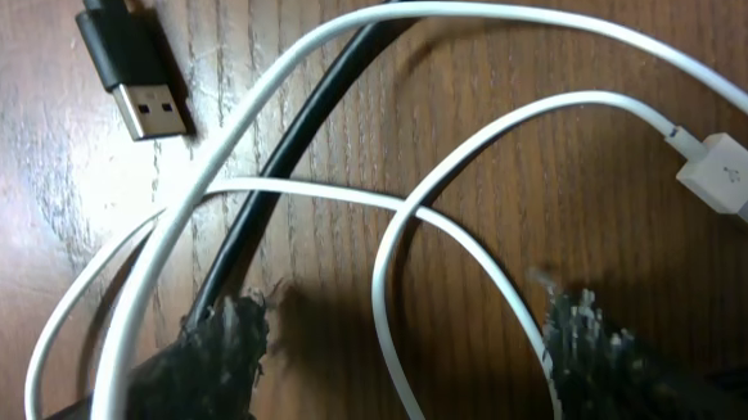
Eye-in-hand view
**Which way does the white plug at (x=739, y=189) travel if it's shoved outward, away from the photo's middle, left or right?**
right

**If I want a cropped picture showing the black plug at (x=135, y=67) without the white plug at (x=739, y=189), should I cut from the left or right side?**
right

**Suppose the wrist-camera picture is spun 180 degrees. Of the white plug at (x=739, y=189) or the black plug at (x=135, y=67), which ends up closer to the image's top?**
the white plug

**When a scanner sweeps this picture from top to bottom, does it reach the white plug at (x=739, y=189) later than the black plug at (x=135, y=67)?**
yes

